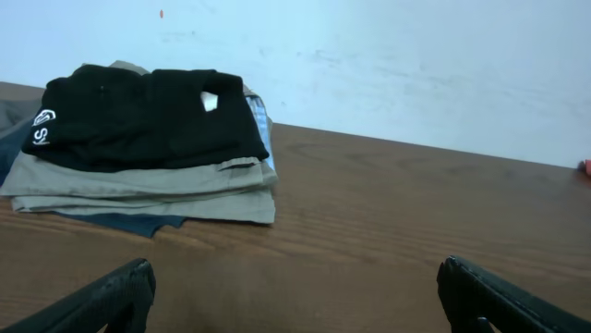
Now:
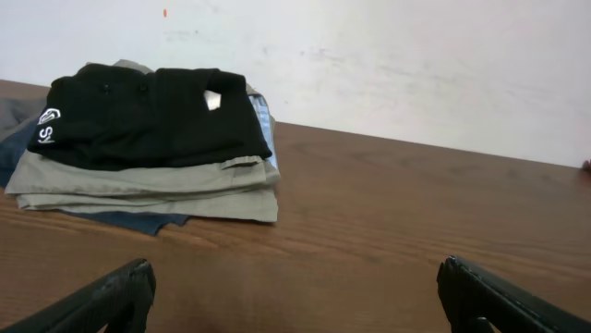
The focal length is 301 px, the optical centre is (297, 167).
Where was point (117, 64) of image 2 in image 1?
[113, 65]
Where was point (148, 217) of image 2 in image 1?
[144, 219]
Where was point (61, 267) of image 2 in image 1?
[56, 270]
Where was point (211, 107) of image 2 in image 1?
[207, 109]
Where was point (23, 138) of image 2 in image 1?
[18, 139]
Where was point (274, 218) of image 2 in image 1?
[271, 220]
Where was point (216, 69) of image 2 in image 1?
[213, 71]
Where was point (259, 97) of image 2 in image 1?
[256, 98]
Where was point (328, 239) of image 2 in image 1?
[325, 240]
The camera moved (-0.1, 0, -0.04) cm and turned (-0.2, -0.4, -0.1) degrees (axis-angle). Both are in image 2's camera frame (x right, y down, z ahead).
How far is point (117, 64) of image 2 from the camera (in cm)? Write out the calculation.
Same point in image 1: (113, 65)
Lens distortion: small
With the camera's turn undone = (113, 65) rotated by (0.2, 0.4, 0.1) degrees = (116, 64)
Parallax in x = 116 − 117 = -1 px, too small to triangulate
Estimated depth ≈ 46.1 cm
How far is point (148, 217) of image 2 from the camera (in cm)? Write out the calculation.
Same point in image 1: (144, 219)
Lens distortion: small
With the camera's turn undone = (144, 219) rotated by (0.2, 0.4, 0.1) degrees = (147, 217)
Parallax in x = 147 − 148 = -1 px, too small to triangulate
Estimated depth ≈ 32.2 cm
